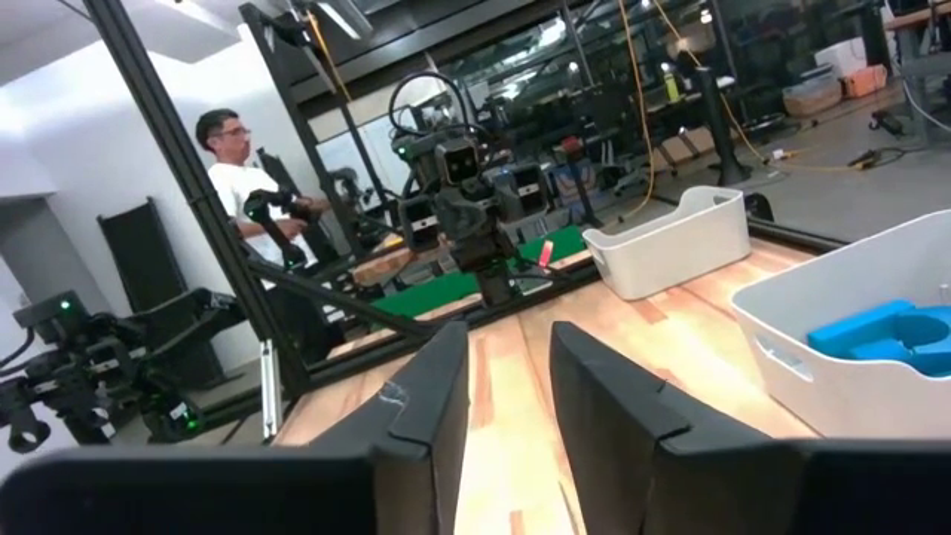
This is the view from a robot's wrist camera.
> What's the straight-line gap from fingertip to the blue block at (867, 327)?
38.0 centimetres
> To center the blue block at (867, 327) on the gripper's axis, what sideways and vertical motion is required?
28.5 centimetres to the right, then 11.4 centimetres down
